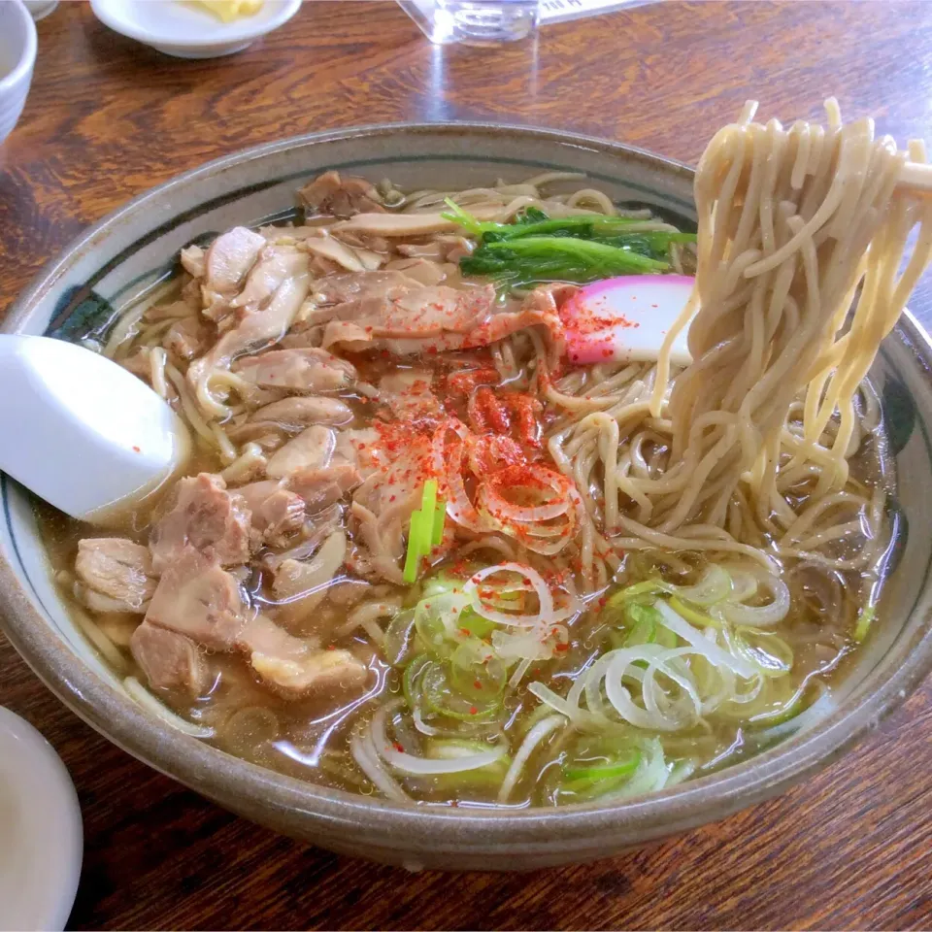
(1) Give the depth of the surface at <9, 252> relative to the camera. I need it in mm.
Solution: 342mm
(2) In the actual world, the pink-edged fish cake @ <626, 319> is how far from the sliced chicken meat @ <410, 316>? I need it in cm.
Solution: 5.6cm
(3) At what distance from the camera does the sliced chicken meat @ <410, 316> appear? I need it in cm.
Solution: 31.4cm
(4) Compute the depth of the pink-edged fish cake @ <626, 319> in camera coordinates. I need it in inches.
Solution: 12.4in
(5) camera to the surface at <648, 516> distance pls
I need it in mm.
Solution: 285mm
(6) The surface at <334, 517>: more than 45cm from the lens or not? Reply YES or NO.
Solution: NO
